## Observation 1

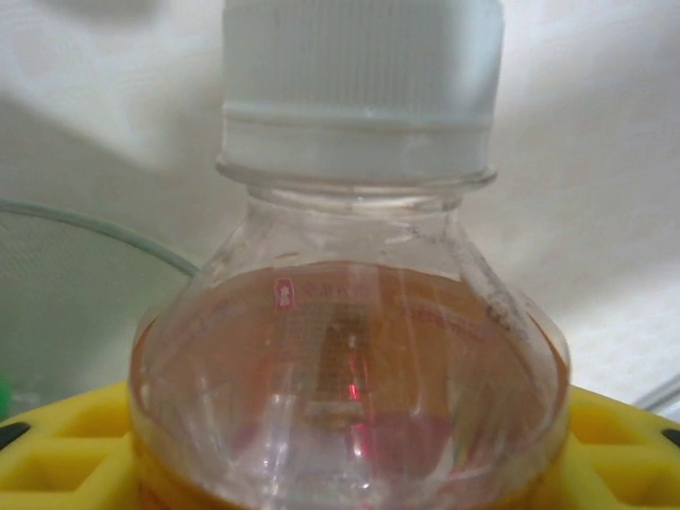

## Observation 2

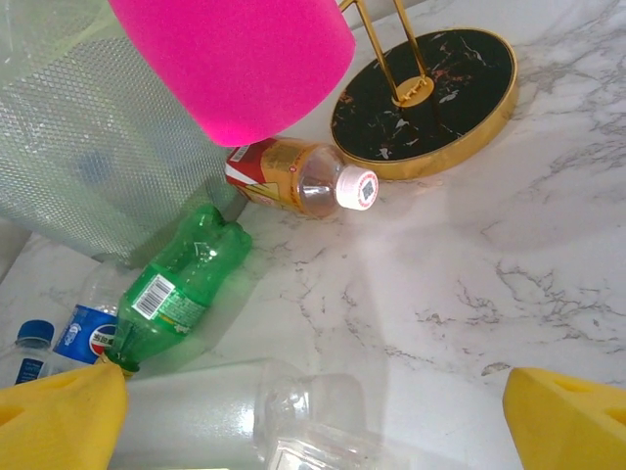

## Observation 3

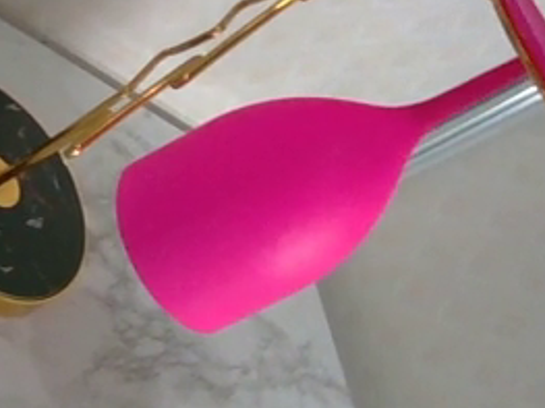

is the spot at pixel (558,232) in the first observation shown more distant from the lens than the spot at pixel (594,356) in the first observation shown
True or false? False
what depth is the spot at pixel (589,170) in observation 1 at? 35.7 cm
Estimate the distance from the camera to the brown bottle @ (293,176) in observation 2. 28.5 cm
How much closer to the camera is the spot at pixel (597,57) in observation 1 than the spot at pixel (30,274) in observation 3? 15.3 cm
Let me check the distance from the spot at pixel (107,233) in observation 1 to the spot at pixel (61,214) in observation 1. 2.6 cm
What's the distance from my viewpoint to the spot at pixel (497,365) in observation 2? 20.5 cm
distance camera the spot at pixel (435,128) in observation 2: 28.7 cm
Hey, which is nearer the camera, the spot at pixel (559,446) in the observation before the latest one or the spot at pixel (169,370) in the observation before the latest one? The spot at pixel (559,446) in the observation before the latest one
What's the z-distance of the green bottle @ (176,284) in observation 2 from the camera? 29.4 cm
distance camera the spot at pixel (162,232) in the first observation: 33.7 cm
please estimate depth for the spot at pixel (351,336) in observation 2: 25.5 cm
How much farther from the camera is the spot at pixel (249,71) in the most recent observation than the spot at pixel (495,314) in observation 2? 52.7 cm
